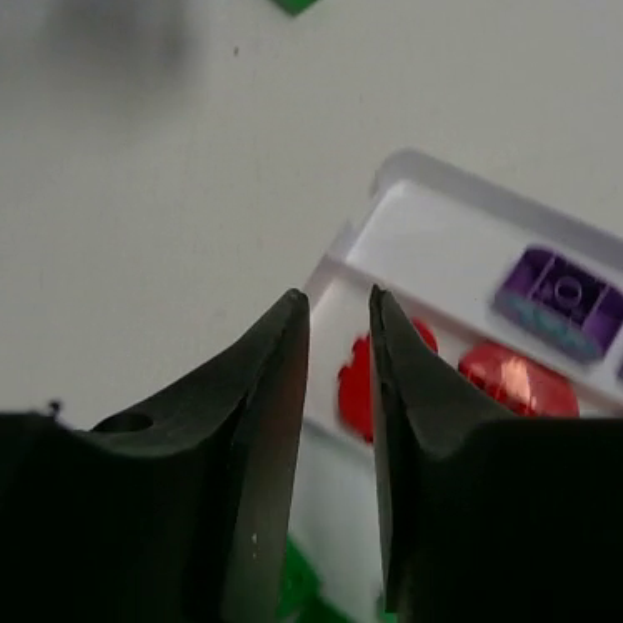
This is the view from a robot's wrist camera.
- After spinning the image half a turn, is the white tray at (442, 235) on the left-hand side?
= yes
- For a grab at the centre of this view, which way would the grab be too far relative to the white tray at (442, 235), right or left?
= left
